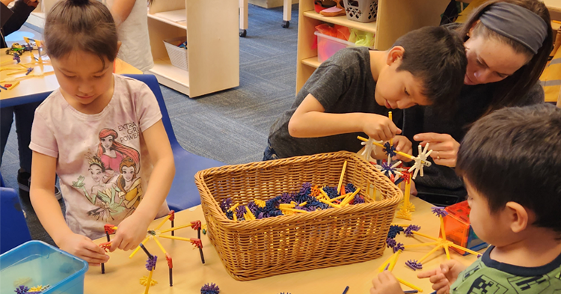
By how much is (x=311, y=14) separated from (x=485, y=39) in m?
1.95

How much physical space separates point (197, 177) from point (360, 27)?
201 centimetres

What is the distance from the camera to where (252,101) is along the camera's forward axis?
3549 millimetres

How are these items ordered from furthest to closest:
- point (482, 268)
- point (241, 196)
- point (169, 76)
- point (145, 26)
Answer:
point (169, 76) → point (145, 26) → point (241, 196) → point (482, 268)

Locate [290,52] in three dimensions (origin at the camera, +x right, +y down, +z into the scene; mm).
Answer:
(97, -910, 4566)

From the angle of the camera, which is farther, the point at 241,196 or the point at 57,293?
the point at 241,196

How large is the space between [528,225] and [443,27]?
74cm

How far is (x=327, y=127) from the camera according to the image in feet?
3.92

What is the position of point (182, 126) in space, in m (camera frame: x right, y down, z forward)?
(-0.65, -0.14, 3.13)

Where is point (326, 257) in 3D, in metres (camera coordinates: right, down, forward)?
(0.10, 0.23, 0.99)

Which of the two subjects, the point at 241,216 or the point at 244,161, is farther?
the point at 244,161

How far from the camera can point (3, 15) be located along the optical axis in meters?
2.02

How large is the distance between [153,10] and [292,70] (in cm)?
125

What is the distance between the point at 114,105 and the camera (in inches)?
45.6

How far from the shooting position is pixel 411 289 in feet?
3.02

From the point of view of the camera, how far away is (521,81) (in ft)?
4.19

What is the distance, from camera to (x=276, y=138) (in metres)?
1.44

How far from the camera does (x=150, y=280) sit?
0.89 metres

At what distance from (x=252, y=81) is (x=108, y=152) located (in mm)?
2821

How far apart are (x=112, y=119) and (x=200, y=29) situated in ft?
7.65

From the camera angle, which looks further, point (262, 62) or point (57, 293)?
point (262, 62)

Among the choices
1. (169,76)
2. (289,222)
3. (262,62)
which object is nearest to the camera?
(289,222)

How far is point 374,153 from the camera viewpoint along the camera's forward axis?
4.10ft
